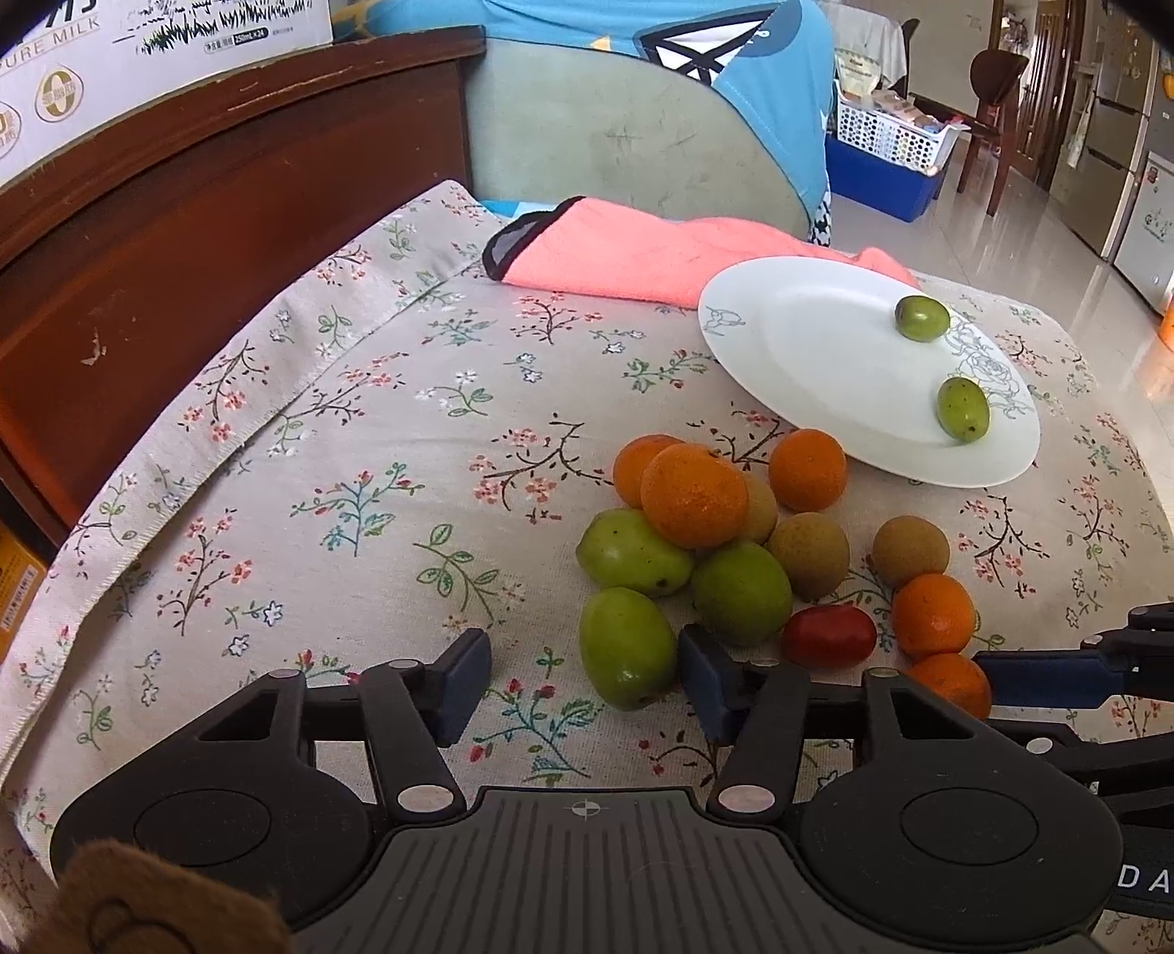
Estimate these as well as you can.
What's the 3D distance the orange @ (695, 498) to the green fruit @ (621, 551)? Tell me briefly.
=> My estimate is 28 mm.
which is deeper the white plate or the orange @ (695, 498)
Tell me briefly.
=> That's the white plate.
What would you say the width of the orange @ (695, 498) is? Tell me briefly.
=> Roughly 33 mm.
